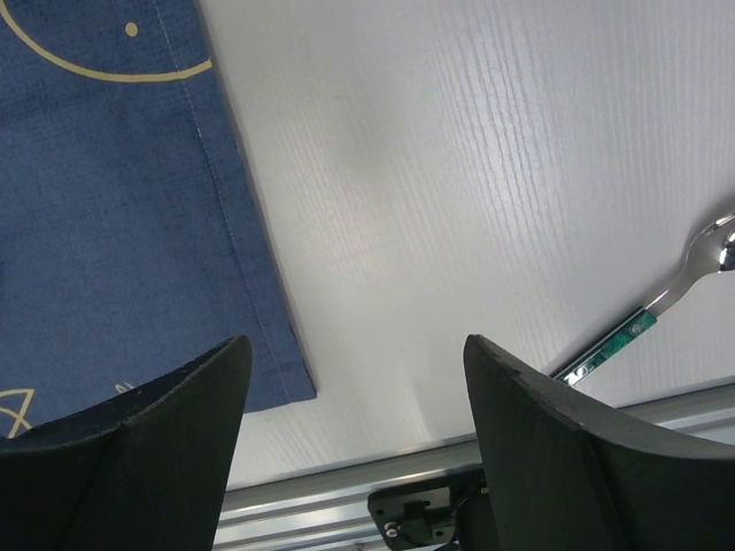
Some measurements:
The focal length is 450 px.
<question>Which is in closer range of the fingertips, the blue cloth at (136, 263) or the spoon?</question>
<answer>The nearer one: the blue cloth.</answer>
